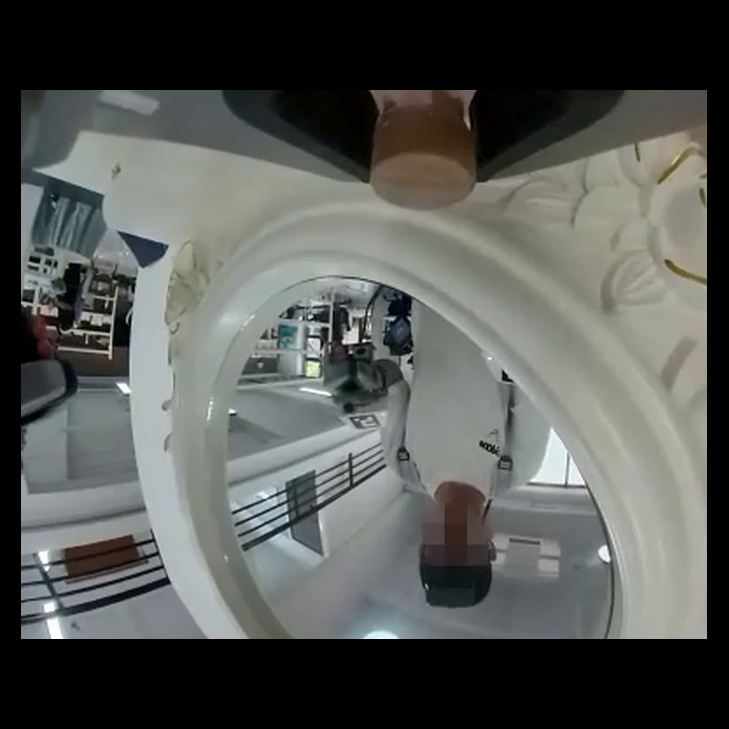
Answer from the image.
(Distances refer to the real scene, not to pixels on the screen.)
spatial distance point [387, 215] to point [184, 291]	0.32 metres.
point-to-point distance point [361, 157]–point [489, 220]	0.07 metres.
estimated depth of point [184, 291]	0.33 metres.
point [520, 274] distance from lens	0.10 metres.
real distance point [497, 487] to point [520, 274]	0.67 metres.
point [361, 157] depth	0.07 metres.
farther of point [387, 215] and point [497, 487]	Point [497, 487].
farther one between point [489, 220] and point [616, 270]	Point [489, 220].
